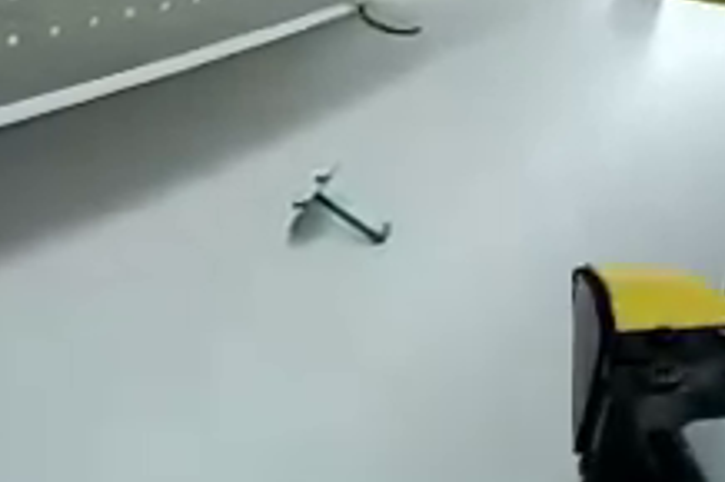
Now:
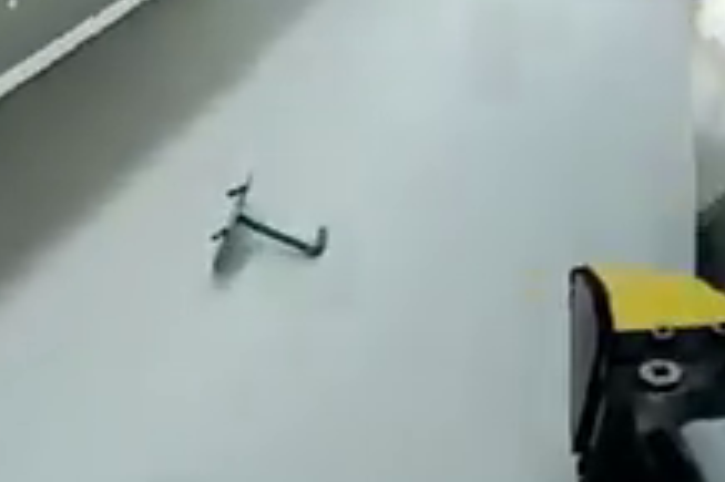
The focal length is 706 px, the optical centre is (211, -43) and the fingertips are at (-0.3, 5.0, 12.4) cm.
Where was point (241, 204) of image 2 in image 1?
[322, 187]
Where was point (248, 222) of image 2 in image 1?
[326, 201]
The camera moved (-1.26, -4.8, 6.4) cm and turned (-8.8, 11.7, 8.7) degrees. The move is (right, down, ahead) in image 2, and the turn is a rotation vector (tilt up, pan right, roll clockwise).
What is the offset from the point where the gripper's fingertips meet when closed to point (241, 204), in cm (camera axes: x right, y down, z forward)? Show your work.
Match in image 1: (322, 187)
Lens distortion: small
Corrected for the turn = (322, 187) rotated by (8.8, -11.7, -8.7) degrees = (200, 62)
Disparity in y = 62 - 204 = -142 px
Pixels from centre = 62 - (-43) = 105 px
Depth = (focal length * move down - pixels from centre * move ahead) / disparity = (706 * (-4.8) - 105 * 6.4) / (-142) = (-3388.8 - 672) / (-142) = -4060.8 / (-142) = 28.6 cm
Right of the camera ~ 1.3 cm
Down from the camera ~ 10.4 cm
Offset = (right, down, depth) - fingertips = (1.3, 10.4, 28.6) - (-0.3, 5.0, 12.4) = (1.6, 5.4, 16.2) cm
Between the fingers? no
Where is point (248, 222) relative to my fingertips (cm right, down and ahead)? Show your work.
Match in image 1: (326, 201)
Lens distortion: small
Corrected for the turn = (326, 201) rotated by (8.8, -11.7, -8.7) degrees = (205, 74)
Disparity in y = 74 - 222 = -148 px
Pixels from centre = 74 - (-43) = 117 px
Depth = (focal length * move down - pixels from centre * move ahead) / disparity = (706 * (-4.8) - 117 * 6.4) / (-148) = (-3388.8 - 748.8) / (-148) = -4137.6 / (-148) = 28.0 cm
Right of the camera ~ 1.6 cm
Down from the camera ~ 11.0 cm
Offset = (right, down, depth) - fingertips = (1.6, 11.0, 28.0) - (-0.3, 5.0, 12.4) = (1.9, 6.0, 15.6) cm
Between the fingers? no
